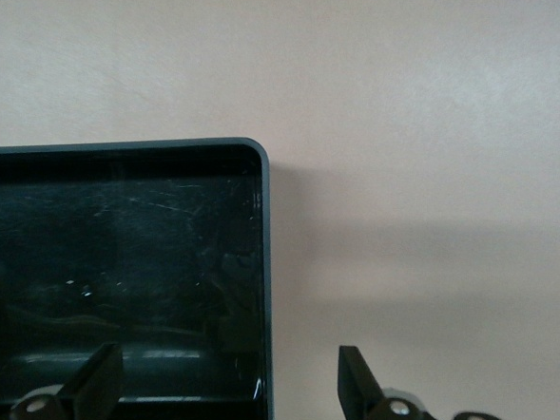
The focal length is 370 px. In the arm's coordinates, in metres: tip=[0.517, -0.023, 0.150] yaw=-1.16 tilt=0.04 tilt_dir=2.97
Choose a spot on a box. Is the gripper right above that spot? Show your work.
Box: pixel (129, 243)
Spot straight below the gripper: (247, 265)
Error right in the picture ≈ -0.100 m
Error up in the picture ≈ 0.019 m
Picture right, in the arm's axes = (cos(yaw), sin(yaw)) = (cos(-1.16), sin(-1.16)) = (0.399, -0.917)
Picture up, in the arm's axes = (-sin(yaw), cos(yaw)) = (0.917, 0.399)
Move = error right × picture right + error up × picture up = -0.100 × (0.399, -0.917) + 0.019 × (0.917, 0.399) = (-0.022, 0.099) m
New position = tip + move = (0.517, -0.023) + (-0.022, 0.099) = (0.495, 0.076) m
Distance to move = √((-0.022)² + 0.099²) = 0.101 m
Lined up (within 0.02 m)? 0.101 ≥ 0.02, so no
